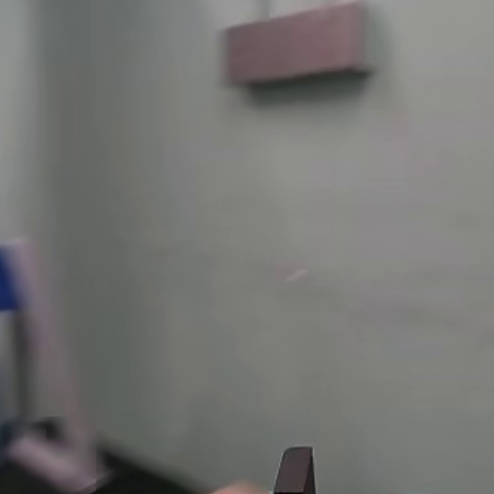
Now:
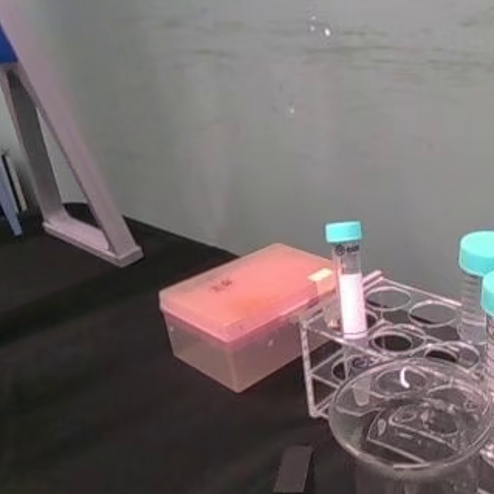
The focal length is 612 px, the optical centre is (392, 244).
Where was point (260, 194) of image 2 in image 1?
[224, 414]
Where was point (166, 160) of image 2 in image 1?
[138, 373]
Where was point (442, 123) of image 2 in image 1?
[394, 365]
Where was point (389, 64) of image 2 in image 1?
[350, 310]
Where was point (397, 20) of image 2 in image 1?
[359, 276]
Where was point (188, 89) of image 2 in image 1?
[169, 311]
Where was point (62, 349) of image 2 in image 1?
out of view
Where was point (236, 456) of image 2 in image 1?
out of view
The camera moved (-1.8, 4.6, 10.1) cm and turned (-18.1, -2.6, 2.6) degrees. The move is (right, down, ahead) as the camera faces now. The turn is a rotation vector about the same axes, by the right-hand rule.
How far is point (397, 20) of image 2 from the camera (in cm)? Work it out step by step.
Same point in image 1: (359, 276)
Lens distortion: small
Corrected for the turn = (359, 276) rotated by (18.1, 2.6, -2.6) degrees = (383, 80)
Parallax in y = 80 - 20 = 60 px
Pixels from centre = 80 - 244 = -164 px
Depth = (focal length × move down - pixels from centre × move ahead) / parallax = (612 × 4.6 - (-164) × 10.1) / 60 = (2815.2 - (-1656.4)) / 60 = 4471.6 / 60 = 74.5 cm
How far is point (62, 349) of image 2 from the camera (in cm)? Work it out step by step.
Same point in image 1: out of view, so can't triangulate
Depth by eye ≈ 47.7 cm
